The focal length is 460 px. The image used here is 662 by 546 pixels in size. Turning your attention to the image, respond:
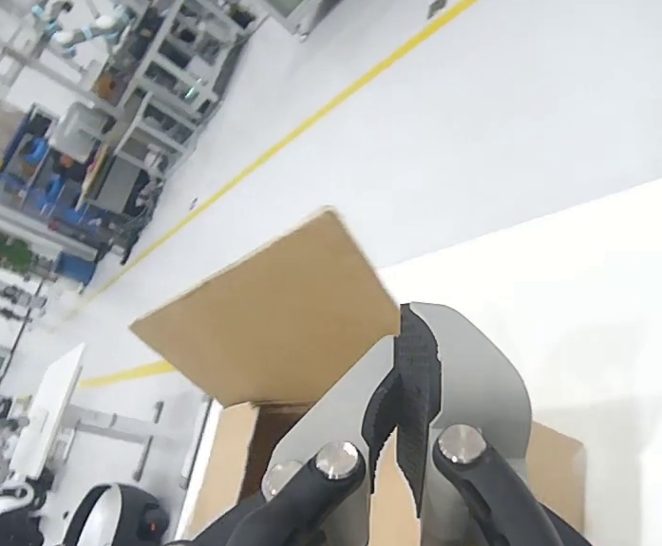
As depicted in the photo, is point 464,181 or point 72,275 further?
point 72,275

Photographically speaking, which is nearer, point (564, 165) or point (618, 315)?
point (618, 315)

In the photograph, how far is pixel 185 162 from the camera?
16.313 feet

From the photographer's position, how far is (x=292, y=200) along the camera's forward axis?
258.5cm

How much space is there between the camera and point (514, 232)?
0.456 meters

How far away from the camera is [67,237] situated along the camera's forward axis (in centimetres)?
582.3

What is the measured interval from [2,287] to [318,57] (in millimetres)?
5426

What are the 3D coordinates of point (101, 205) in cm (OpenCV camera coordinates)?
(-240.3, -67.1, 530.9)

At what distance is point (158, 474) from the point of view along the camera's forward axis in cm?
247.0

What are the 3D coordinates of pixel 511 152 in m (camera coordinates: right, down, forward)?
(0.556, -0.381, 1.428)

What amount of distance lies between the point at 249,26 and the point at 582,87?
4551 millimetres

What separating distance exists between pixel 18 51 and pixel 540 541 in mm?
6025

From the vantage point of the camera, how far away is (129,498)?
2103mm

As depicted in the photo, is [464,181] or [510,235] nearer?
[510,235]

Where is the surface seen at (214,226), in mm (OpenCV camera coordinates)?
(-830, -307, 3473)

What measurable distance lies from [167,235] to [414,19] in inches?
114.10

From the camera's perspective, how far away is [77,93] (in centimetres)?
524.7

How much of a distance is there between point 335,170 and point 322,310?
214.0 centimetres

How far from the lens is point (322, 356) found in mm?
292

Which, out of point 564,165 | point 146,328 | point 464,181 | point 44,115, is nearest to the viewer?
point 146,328

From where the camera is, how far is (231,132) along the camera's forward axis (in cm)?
408.8

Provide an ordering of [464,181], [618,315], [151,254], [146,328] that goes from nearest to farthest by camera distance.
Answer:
1. [618,315]
2. [146,328]
3. [464,181]
4. [151,254]

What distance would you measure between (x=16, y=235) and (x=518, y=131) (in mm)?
6004
